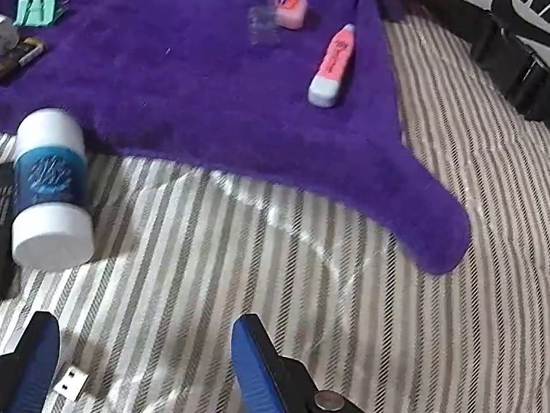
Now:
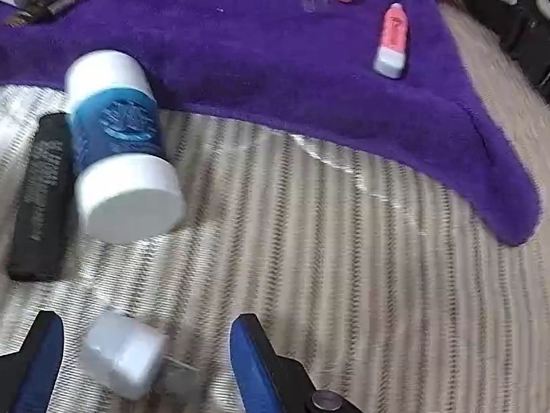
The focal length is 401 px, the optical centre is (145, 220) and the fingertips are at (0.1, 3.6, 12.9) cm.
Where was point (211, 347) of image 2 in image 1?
[111, 360]
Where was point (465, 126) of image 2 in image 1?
[374, 162]
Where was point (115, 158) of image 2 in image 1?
[36, 207]
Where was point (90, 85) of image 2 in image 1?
[27, 142]
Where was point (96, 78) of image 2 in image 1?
[32, 136]
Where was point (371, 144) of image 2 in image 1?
[287, 178]
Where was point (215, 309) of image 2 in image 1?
[118, 327]
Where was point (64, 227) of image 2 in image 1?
[10, 258]
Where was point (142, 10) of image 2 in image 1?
[96, 58]
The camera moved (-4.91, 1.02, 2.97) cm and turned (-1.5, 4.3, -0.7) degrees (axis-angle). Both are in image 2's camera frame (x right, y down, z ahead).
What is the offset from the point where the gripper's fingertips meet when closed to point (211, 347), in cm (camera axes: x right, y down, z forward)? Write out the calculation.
In image 1: (111, 360)
Lens distortion: small
With the camera's turn undone = (111, 360) rotated by (1.5, -4.3, 0.7) degrees = (79, 349)
Shift in x = 79 - 211 = -132 px
Pixels from centre = 79 - 145 = -66 px
Depth = (focal length * move right - pixels from centre * move ahead) / shift = (401 * (-4.91) - (-66) * 2.97) / (-132) = (-1968.91 - (-196.02)) / (-132) = -1772.89 / (-132) = 13.4 cm
Right of the camera ≈ 2.3 cm
Down from the camera ≈ 4.4 cm
From the fingertips = (right, down, depth) - fingertips = (2.3, 4.4, 13.4) - (0.1, 3.6, 12.9) = (2.2, 0.8, 0.5) cm
Would the fingertips close on that exact spot? maybe
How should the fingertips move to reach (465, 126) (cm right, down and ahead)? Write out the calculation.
In image 1: (374, 162)
Lens distortion: too large to triangulate
Depth ≈ 12.5 cm
Right of the camera ≈ 13.4 cm
Down from the camera ≈ -3.9 cm
From the fingertips = (right, down, depth) - fingertips = (13.4, -3.9, 12.5) - (0.1, 3.6, 12.9) = (13.3, -7.5, -0.4) cm
Would the fingertips close on that exact spot? no
